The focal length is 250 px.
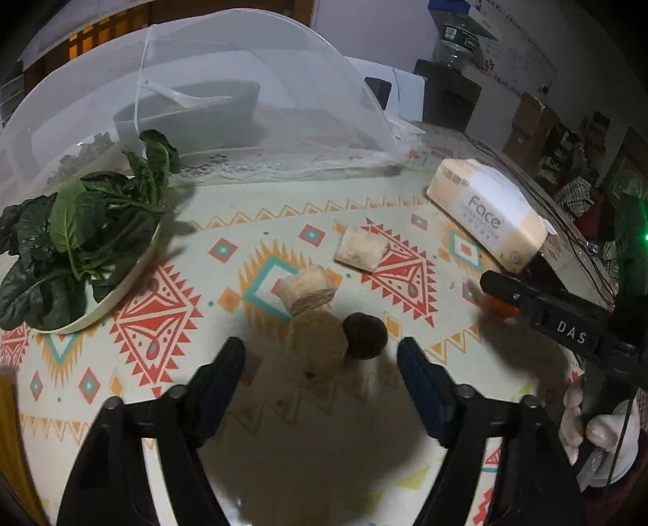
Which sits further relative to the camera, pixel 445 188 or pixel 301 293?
pixel 445 188

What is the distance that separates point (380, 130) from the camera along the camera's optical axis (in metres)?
0.238

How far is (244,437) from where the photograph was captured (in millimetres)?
104

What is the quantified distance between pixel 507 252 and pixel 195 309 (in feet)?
0.898

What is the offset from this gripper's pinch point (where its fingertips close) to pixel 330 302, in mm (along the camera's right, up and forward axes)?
(6, 16, 32)

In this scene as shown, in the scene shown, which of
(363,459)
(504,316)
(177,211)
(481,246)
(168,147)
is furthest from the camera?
(481,246)

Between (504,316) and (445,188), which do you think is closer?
(504,316)

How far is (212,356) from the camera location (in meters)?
0.128

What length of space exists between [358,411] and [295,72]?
31.7cm

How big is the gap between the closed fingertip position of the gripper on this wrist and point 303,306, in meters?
0.021

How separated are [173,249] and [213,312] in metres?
0.068

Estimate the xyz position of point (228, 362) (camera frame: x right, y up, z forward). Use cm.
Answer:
(-3.9, -3.7, 9.4)

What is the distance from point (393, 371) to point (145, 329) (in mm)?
159

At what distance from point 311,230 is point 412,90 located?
817mm

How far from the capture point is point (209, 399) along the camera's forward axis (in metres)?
0.074

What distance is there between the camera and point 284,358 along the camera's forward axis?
13.5 centimetres

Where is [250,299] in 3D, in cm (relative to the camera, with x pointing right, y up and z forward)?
(-4.6, -1.6, 15.5)

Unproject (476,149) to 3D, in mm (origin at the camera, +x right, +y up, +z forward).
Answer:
(395, 318, 484)

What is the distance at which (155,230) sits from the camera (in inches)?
5.84

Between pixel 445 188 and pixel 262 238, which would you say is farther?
pixel 445 188

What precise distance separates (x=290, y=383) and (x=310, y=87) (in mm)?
280

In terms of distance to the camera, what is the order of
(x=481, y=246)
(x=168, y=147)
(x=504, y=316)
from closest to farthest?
(x=168, y=147) < (x=504, y=316) < (x=481, y=246)

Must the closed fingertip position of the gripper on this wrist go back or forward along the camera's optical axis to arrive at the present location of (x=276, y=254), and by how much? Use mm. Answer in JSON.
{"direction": "forward", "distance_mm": 50}

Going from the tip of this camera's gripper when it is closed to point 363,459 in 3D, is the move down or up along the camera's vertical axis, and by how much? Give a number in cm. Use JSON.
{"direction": "down", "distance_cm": 6.4}

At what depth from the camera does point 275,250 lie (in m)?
0.183

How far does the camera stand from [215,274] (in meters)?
0.162

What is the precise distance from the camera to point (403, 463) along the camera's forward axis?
0.104m
